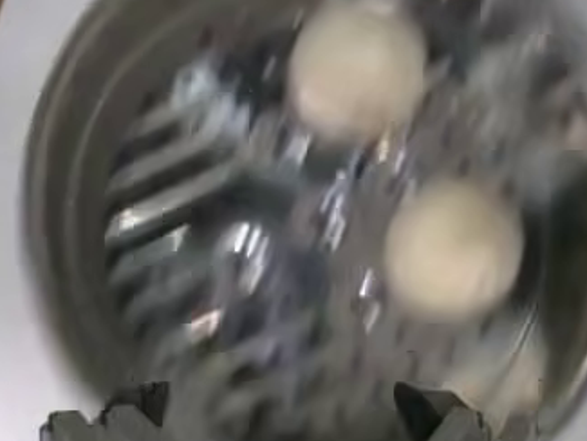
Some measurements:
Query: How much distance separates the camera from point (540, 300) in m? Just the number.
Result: 0.348
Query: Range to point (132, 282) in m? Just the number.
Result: 0.328
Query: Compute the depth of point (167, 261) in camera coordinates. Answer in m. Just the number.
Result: 0.334
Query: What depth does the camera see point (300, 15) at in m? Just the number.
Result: 0.362
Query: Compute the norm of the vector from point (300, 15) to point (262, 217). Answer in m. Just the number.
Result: 0.124
